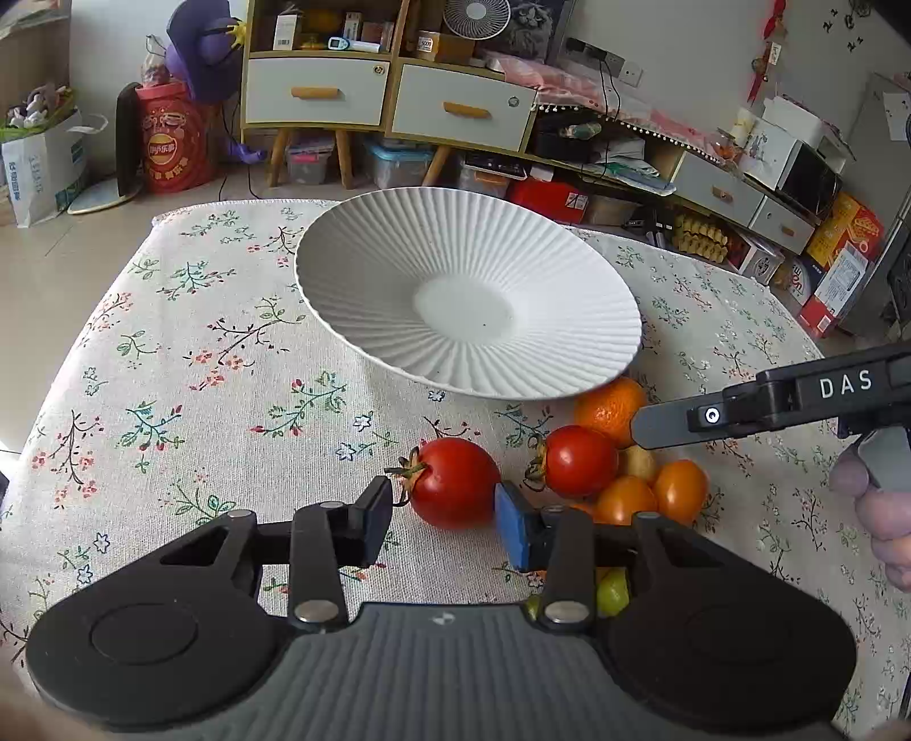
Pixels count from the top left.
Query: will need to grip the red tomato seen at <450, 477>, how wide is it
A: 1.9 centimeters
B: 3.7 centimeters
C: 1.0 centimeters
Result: B
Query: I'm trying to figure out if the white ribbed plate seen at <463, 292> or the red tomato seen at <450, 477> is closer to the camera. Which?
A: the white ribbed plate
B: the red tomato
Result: B
